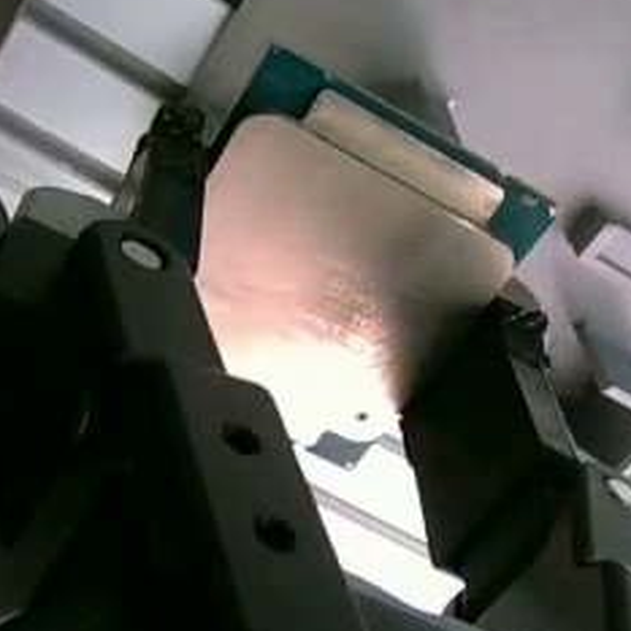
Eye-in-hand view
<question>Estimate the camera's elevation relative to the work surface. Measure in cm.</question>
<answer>35.3</answer>
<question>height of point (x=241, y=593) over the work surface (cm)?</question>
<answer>30.2</answer>
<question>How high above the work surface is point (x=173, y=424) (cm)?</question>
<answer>28.5</answer>
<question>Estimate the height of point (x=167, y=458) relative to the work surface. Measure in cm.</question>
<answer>28.8</answer>
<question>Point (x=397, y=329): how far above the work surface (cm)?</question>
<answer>22.6</answer>
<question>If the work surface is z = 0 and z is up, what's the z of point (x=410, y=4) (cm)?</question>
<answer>0.0</answer>
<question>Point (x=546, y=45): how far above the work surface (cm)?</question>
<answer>0.0</answer>
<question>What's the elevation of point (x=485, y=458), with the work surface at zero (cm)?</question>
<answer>24.6</answer>
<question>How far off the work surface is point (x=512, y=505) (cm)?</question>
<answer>25.4</answer>
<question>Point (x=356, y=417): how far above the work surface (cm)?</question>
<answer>22.6</answer>
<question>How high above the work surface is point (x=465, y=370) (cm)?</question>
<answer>23.0</answer>
